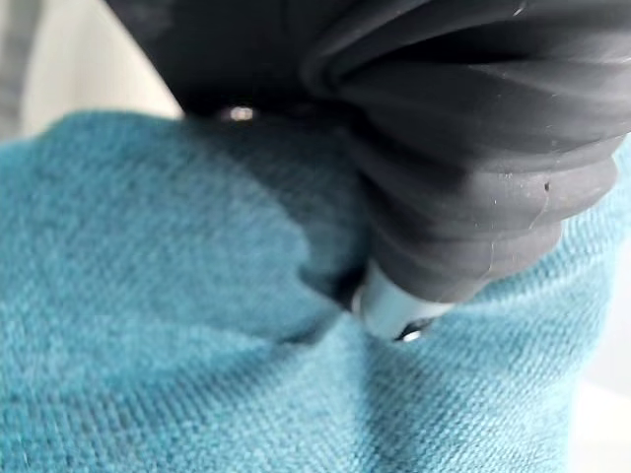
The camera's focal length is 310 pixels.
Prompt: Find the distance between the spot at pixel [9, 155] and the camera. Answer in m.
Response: 0.077 meters.

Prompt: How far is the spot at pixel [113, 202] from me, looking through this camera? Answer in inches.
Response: 3.0 inches.

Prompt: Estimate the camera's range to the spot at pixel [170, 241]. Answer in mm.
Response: 80 millimeters.

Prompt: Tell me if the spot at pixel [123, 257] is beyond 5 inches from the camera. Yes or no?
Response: No.

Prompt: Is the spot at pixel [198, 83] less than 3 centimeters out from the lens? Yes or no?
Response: No.

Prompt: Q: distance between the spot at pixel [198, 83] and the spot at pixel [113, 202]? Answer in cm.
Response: 3.7 centimeters.

